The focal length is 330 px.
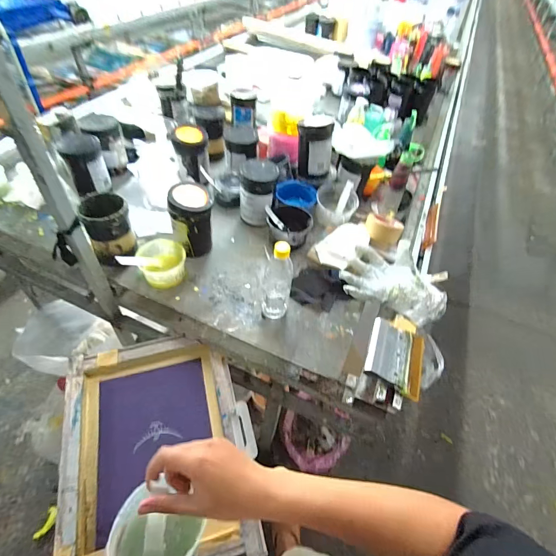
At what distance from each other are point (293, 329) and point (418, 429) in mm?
1107

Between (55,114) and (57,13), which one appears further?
(57,13)

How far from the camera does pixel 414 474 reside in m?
1.406

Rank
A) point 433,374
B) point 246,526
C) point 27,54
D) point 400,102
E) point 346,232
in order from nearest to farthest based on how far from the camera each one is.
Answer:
point 246,526, point 346,232, point 433,374, point 400,102, point 27,54

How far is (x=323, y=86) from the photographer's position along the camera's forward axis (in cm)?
187.1

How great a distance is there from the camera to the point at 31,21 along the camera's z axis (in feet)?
6.579

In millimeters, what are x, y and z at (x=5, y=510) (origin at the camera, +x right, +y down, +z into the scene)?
(-1007, 860, 1218)

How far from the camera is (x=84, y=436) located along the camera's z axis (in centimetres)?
73.8

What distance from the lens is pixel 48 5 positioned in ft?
6.599

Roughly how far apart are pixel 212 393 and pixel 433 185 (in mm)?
1076

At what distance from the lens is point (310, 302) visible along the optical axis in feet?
2.747

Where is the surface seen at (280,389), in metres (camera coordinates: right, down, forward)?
(0.005, 0.273, 0.804)

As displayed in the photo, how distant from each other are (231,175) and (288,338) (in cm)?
59.9

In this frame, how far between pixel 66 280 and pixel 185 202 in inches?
16.48

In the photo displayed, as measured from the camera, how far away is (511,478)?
1407 millimetres

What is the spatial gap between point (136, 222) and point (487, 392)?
177.0 centimetres

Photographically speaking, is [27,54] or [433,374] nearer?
[433,374]

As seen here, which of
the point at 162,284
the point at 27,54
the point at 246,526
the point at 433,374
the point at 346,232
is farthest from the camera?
the point at 27,54

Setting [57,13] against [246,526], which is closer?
[246,526]

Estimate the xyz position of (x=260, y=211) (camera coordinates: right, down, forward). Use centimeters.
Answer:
(-5.1, -19.5, 97.6)

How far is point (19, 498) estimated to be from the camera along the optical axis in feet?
4.087

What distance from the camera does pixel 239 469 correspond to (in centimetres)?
37.3

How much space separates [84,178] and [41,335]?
714mm
